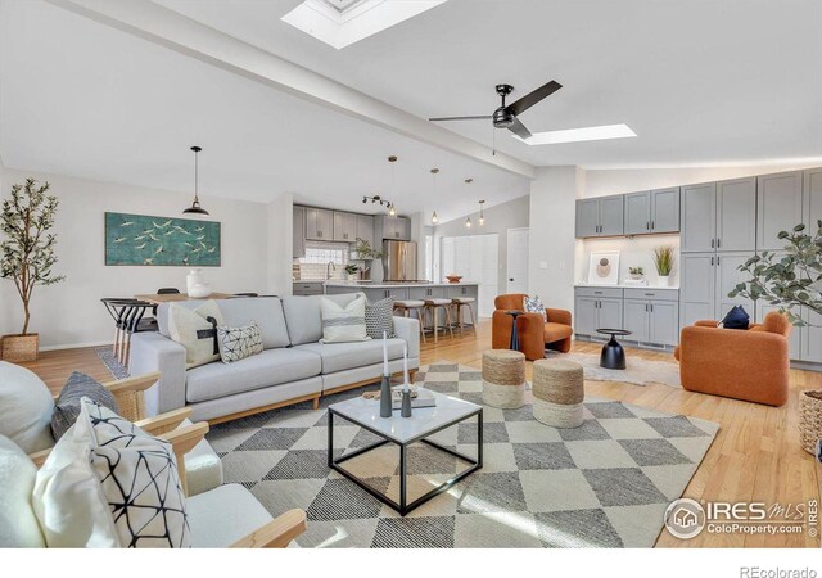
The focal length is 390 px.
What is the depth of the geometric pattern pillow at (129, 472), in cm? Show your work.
Endpoints: (87, 398), (126, 548)
Actual size ~ 33.6 cm
Apparent size = sqrt((126 - 87)**2 + (548 - 398)**2) = 155 px
Depth = focal length * actual size / apparent size = 390 * 33.6 / 155 = 84.5 cm
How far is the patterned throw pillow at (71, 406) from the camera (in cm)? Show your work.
Endpoints: (50, 426), (115, 397)
Actual size ~ 23.7 cm
Apparent size = sqrt((115 - 50)**2 + (426 - 397)**2) = 71 px
Depth = focal length * actual size / apparent size = 390 * 23.7 / 71 = 130.2 cm
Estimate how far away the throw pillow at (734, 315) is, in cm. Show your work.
Endpoints: (721, 321), (750, 321)
Actual size ~ 26.1 cm
Apparent size = 750 - 721 = 29 px
Depth = focal length * actual size / apparent size = 390 * 26.1 / 29 = 351.0 cm
